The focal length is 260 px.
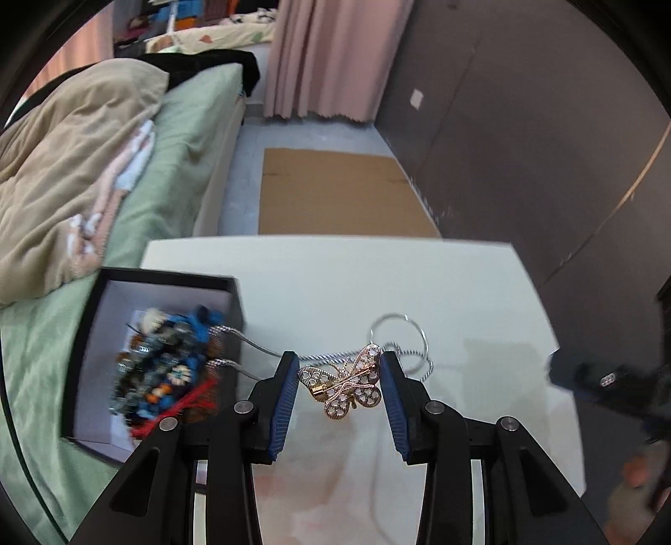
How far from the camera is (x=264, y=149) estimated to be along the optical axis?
1084 mm

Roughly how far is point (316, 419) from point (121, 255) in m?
0.245

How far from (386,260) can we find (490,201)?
2.237 ft

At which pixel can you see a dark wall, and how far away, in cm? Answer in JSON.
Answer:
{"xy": [524, 125], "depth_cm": 48.0}

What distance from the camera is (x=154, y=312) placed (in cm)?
13.5

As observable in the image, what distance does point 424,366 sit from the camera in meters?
0.193

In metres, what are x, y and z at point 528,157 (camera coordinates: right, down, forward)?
(0.536, -0.377, 0.502)

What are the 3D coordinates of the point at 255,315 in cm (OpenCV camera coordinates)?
(-6.2, 1.8, 18.9)

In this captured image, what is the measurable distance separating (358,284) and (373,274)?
1.9cm

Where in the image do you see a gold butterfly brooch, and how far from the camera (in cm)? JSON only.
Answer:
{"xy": [346, 384], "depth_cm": 11.9}

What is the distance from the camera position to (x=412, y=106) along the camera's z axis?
39.19 inches

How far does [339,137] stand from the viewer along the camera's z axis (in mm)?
1257

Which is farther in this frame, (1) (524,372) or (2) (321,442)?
(1) (524,372)

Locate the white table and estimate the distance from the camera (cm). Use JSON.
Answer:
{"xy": [419, 284], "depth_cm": 23.5}

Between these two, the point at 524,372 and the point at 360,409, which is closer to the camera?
the point at 360,409

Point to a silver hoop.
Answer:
[399,331]

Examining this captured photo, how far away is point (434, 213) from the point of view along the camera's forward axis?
98.6cm

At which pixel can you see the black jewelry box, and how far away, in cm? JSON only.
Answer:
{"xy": [168, 284], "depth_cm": 13.3}

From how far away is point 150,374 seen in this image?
0.382 ft

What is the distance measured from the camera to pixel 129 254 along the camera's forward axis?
20.0cm

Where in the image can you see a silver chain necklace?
(401, 354)

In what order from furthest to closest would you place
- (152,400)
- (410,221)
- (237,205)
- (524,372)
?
(410,221)
(237,205)
(524,372)
(152,400)

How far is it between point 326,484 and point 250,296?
15.0 cm
